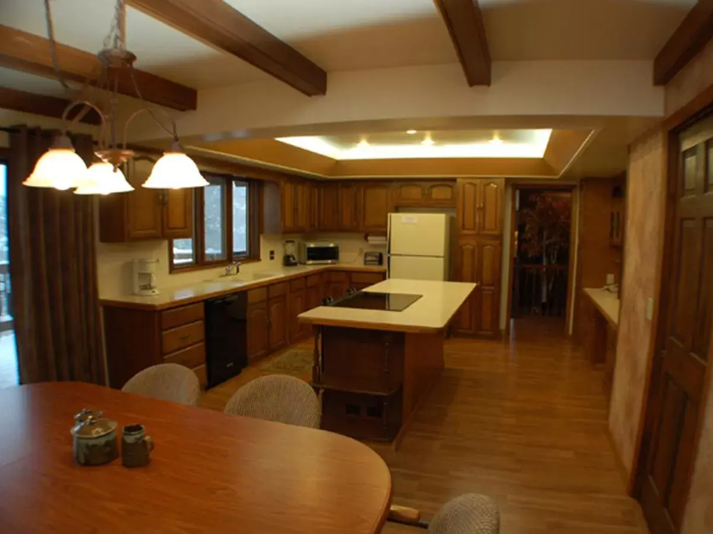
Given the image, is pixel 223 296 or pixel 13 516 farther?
pixel 223 296

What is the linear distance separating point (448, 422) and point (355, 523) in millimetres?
2573

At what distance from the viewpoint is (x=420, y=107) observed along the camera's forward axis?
2859 millimetres

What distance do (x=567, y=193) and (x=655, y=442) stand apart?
18.4 feet

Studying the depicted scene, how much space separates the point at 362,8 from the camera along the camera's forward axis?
83.4 inches

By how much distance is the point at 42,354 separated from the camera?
350cm

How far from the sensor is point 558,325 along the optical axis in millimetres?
7262

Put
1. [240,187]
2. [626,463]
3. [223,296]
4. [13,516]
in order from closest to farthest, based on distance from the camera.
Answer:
1. [13,516]
2. [626,463]
3. [223,296]
4. [240,187]

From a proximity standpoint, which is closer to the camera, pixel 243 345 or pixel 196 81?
pixel 196 81

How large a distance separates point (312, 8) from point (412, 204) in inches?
187

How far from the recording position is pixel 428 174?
644 centimetres

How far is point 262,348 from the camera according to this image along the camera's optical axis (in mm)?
5352

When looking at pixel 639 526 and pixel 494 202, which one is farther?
pixel 494 202

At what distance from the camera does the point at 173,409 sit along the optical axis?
6.95 feet

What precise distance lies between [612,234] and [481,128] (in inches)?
134

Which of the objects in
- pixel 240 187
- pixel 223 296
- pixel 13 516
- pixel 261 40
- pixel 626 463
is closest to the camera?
pixel 13 516

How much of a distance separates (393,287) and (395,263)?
1.64m

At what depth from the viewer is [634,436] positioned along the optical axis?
2853mm

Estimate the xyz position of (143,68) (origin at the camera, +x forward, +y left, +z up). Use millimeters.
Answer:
(3002, 1235, 1153)

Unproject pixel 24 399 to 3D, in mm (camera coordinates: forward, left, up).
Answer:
(2185, 1398, -557)

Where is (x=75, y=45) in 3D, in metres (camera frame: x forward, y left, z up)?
(2.65, 1.44, 1.13)

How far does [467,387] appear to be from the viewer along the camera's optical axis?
4605 millimetres

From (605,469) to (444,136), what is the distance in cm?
354
